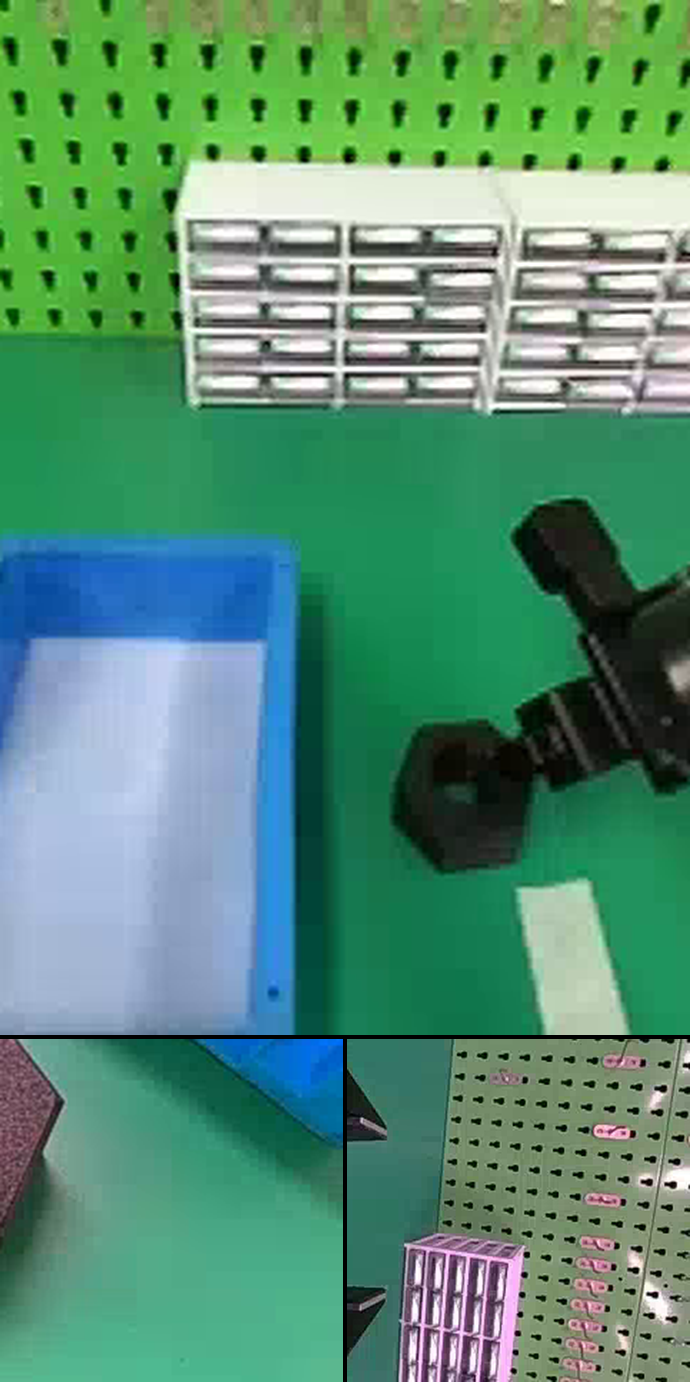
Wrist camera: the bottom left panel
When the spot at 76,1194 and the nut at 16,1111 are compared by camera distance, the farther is the spot at 76,1194.
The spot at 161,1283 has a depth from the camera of 0.21 m.
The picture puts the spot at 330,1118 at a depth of 0.24 m.
